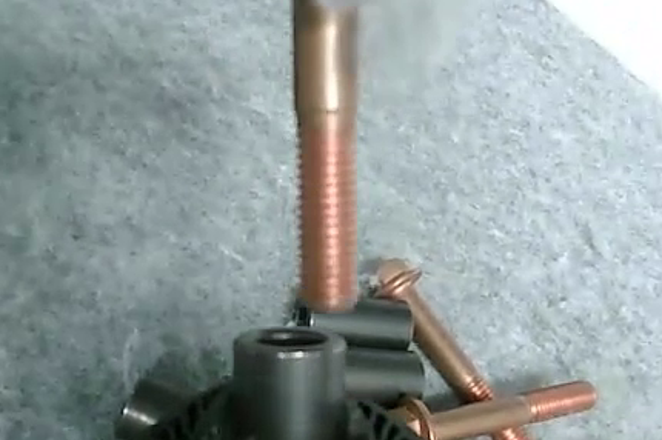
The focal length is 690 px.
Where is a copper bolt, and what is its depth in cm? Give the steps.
Pixel: (327, 57)
Endpoints: (324, 8), (324, 311)
Size in pixels = 311 - 8 = 303 px
Physical size: about 5.1 cm
Depth = focal length * physical size / size in pixels = 690 * 5.1 / 303 = 11.6 cm
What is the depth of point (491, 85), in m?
0.34
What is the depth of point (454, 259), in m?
0.26
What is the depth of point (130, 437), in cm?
16.7
